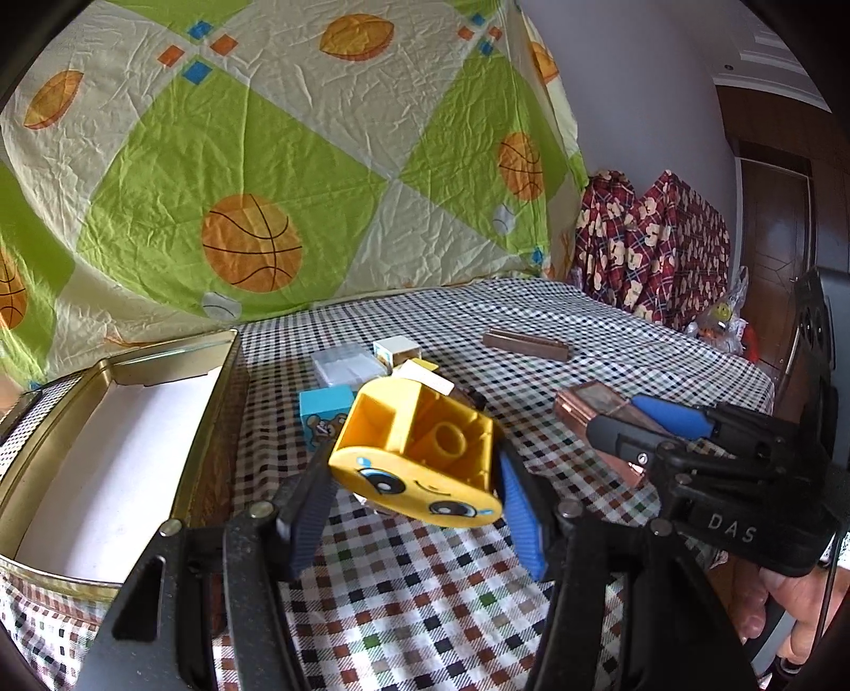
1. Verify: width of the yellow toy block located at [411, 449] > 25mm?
yep
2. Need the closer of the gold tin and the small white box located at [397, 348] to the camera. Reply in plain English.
Should be the gold tin.
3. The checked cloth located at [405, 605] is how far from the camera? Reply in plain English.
It's 113mm away.
